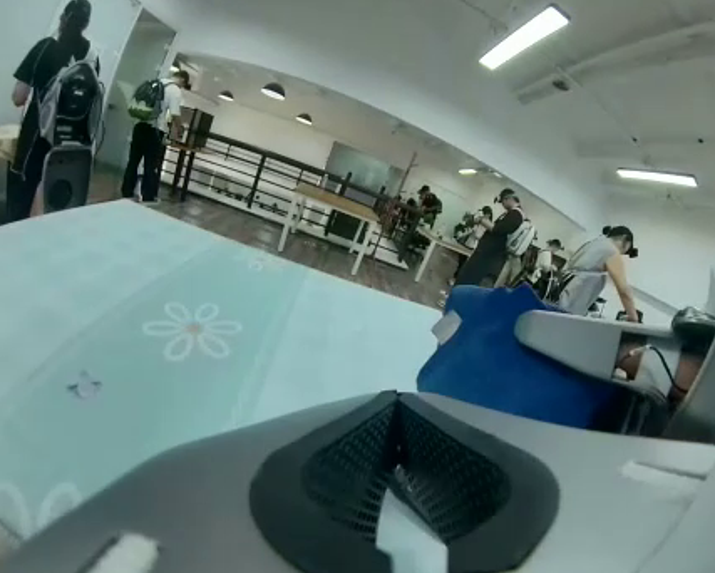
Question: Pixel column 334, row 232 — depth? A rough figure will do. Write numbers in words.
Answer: Fourteen feet.

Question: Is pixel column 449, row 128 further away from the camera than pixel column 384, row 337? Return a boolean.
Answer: True

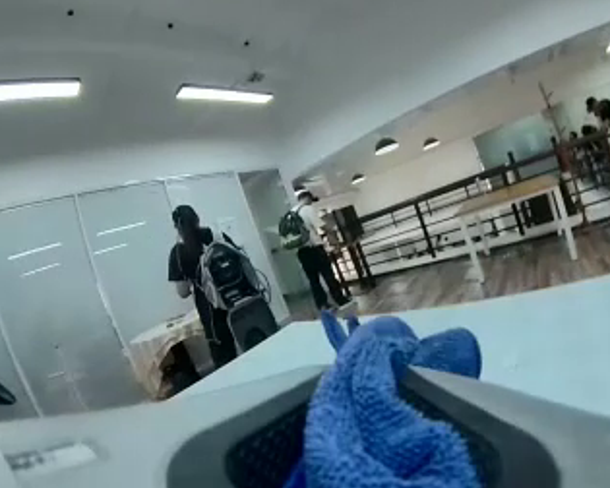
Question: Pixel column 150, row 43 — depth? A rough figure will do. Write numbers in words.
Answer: Nine feet.

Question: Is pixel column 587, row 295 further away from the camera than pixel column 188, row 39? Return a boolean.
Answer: False

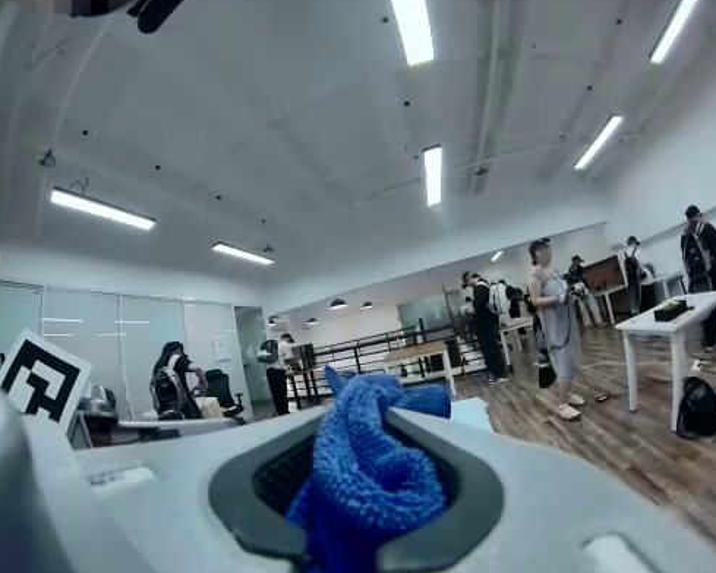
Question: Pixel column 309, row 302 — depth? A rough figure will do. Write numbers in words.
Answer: Sixteen feet.

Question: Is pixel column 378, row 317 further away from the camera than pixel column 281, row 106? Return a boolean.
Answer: True

